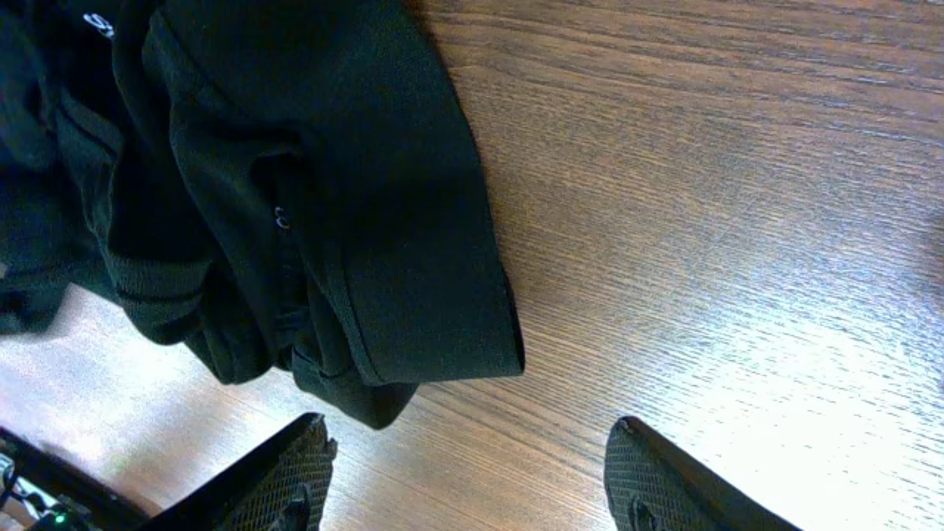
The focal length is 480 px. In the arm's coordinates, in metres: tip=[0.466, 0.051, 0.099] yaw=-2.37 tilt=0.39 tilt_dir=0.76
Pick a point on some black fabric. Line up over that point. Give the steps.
Black fabric: pixel (263, 148)
Spot straight below the gripper: (575, 250)
Gap right in the picture ≈ -0.124 m
Gap up in the picture ≈ 0.035 m
Picture right, in the arm's axes = (cos(yaw), sin(yaw)) = (cos(-2.37), sin(-2.37)) = (-0.717, -0.697)
Picture up, in the arm's axes = (-sin(yaw), cos(yaw)) = (0.697, -0.717)
Move = gap right · picture right + gap up · picture up = -0.124 · (-0.717, -0.697) + 0.035 · (0.697, -0.717) = (0.113, 0.061) m
New position = tip + move = (0.466, 0.051) + (0.113, 0.061) = (0.579, 0.112) m
Length of the move = √(0.113² + 0.061²) = 0.128 m
Already lined up (within 0.02 m)? 0.128 ≥ 0.02, so no
